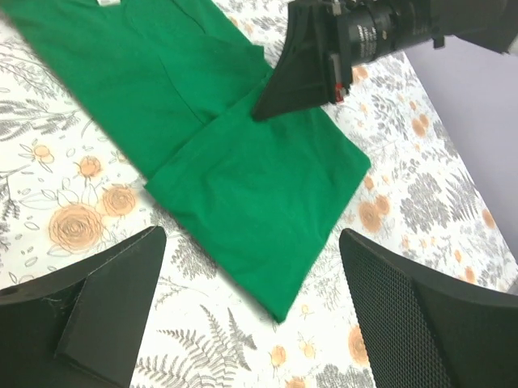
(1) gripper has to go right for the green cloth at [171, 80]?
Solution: no
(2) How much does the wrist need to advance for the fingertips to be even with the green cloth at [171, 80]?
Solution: about 23.3 centimetres
